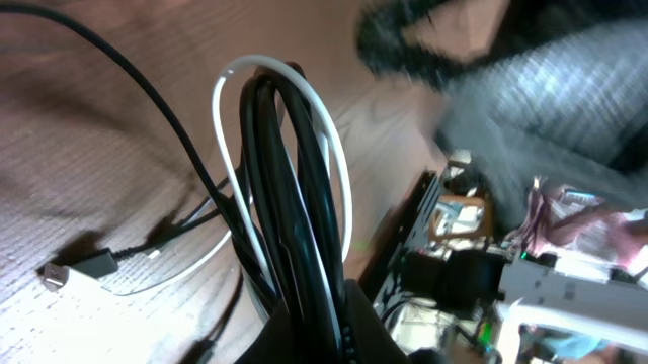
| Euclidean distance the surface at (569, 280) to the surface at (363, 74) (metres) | 0.330 |
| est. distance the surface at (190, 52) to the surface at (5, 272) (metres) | 0.168 |
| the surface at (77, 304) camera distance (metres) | 0.192 |
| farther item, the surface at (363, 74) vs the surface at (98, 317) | surface at (363, 74) |
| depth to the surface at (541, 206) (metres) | 1.853 |
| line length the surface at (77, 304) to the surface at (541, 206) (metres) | 2.152 |
